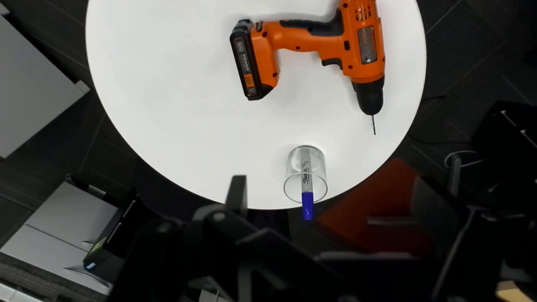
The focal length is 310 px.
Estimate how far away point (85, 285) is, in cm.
140.5
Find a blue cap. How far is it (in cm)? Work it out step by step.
Location: (306, 194)
Edges: (307, 192), (307, 219)
Apparent size = 219 − 192 = 27 px
Physical size ≈ 5.2 cm
Distance = focal length × physical size / apparent size = 310 × 5.2 / 27 = 59.7 cm
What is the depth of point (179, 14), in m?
0.493
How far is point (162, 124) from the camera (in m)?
0.636
